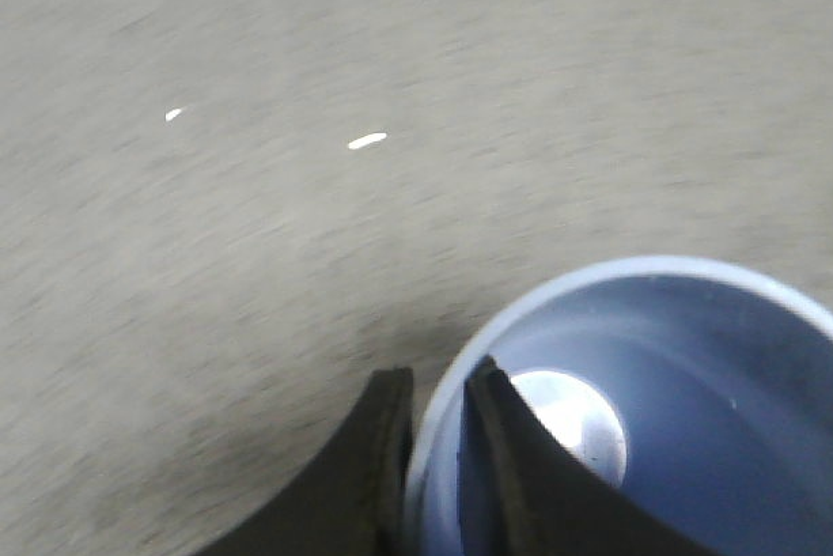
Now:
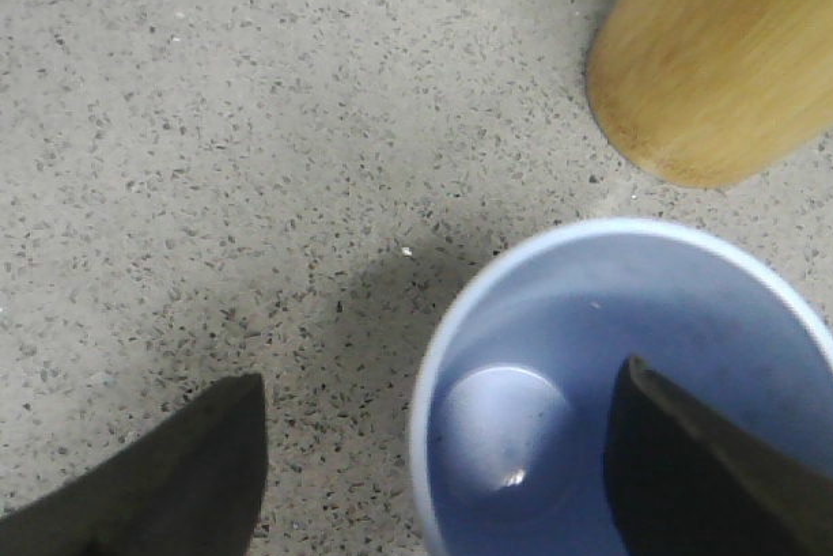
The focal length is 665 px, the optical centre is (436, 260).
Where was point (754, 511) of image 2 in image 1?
on the gripper
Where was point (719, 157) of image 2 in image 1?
out of view
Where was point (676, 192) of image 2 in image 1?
out of view
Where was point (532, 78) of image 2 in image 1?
out of view
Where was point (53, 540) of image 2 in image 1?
on the gripper
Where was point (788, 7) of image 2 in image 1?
out of view
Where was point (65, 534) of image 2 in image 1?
on the gripper
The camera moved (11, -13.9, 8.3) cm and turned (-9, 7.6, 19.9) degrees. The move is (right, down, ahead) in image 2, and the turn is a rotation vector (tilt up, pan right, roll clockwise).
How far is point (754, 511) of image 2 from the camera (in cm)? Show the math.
In image 1: it moves with the camera, so can't triangulate
Depth ≈ 7.5 cm
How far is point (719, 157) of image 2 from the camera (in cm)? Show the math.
In image 1: out of view, so can't triangulate
Depth ≈ 20.9 cm
